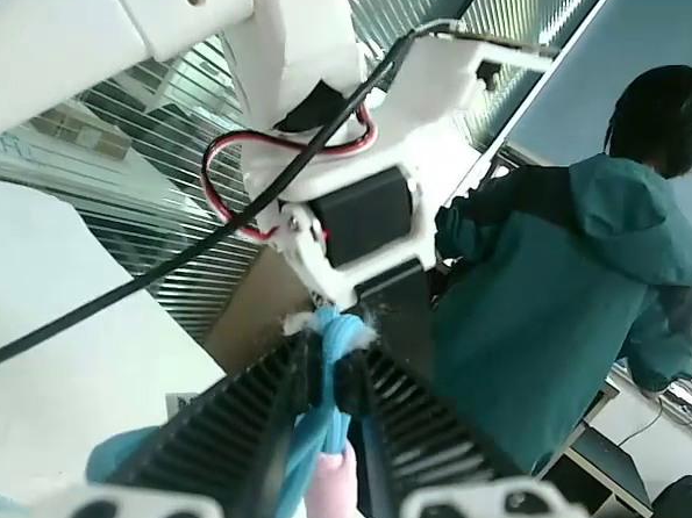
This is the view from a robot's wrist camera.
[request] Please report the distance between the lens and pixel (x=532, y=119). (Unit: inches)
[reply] 78.2 in
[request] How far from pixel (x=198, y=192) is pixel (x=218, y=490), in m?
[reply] 1.117 m
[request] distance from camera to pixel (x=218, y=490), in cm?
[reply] 8.3 cm
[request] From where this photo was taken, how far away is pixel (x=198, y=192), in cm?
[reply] 114.4 cm
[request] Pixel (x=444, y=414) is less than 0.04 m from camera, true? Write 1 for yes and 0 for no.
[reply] 0
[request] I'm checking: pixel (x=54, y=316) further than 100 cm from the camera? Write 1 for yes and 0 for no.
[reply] 0
